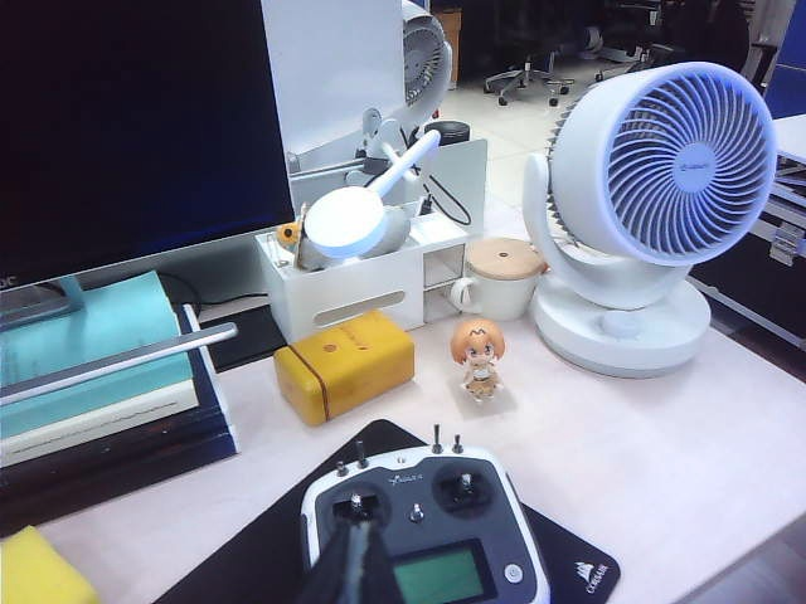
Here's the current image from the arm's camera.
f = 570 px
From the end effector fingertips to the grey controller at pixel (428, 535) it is 36.9 cm.
